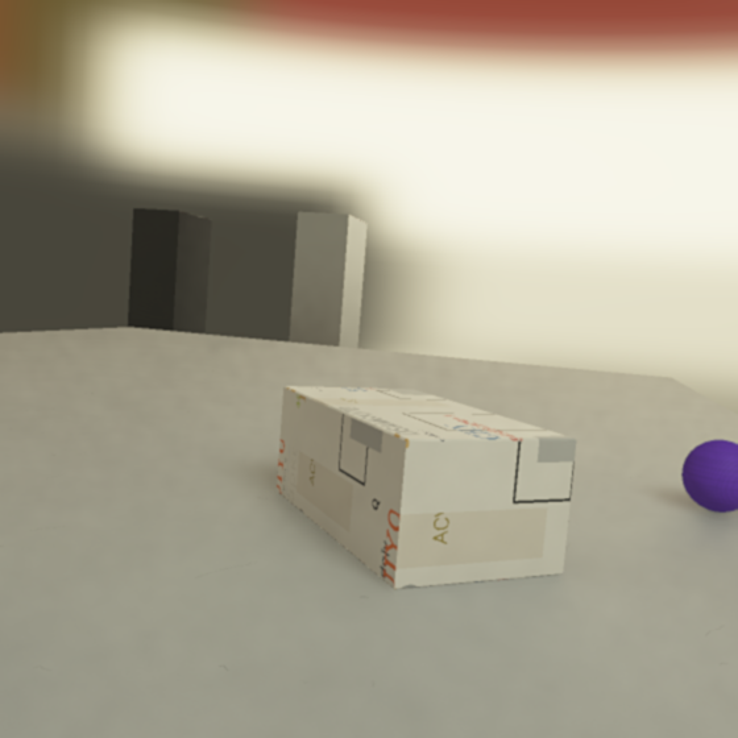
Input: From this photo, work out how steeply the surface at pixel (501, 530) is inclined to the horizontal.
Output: 90°
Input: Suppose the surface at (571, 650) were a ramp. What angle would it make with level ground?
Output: 0°
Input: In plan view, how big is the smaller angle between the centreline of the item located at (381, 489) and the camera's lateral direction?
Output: 66°
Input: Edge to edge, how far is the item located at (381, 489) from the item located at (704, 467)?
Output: 148 mm
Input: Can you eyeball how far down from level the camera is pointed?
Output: 5°
